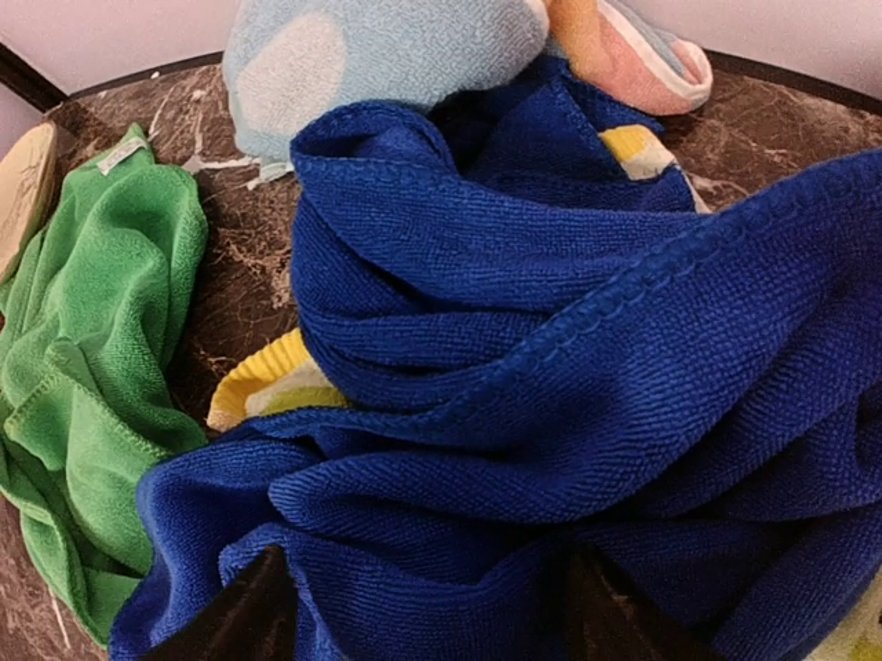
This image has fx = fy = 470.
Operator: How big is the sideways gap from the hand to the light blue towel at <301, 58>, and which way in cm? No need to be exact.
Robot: 4 cm to the left
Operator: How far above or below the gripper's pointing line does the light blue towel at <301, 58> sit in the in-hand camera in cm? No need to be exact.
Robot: 11 cm up
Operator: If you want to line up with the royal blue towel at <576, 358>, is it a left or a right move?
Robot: right
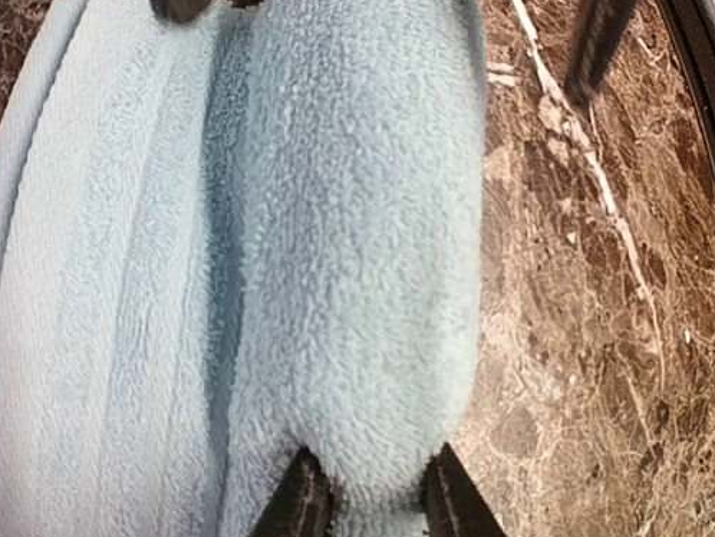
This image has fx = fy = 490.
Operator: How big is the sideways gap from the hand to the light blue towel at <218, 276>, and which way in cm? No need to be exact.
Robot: 4 cm to the left
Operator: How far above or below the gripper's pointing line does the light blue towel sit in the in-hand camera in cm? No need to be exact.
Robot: 3 cm up
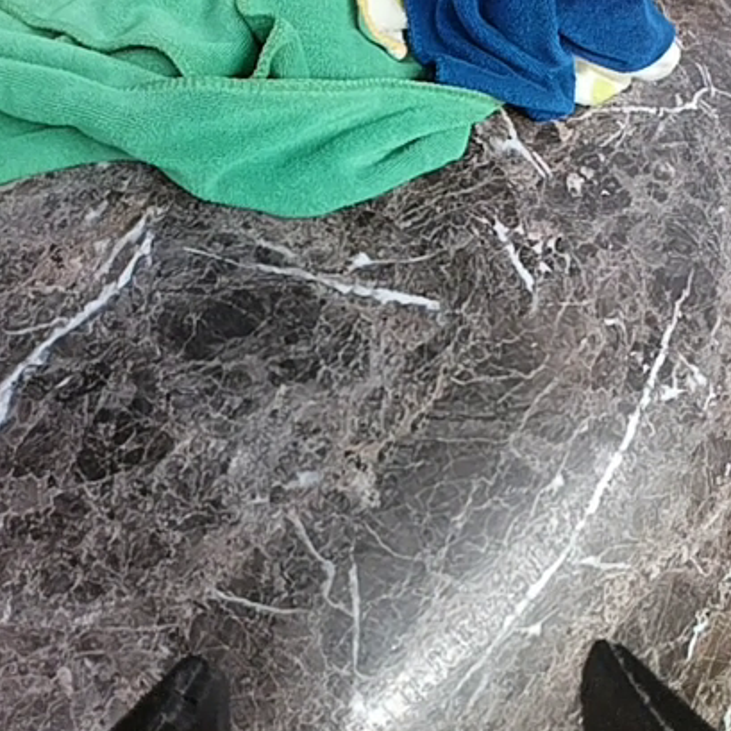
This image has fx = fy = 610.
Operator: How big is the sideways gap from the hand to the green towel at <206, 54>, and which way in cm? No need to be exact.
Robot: 8 cm to the left
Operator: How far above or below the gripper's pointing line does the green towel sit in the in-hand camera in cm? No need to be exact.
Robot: 11 cm up
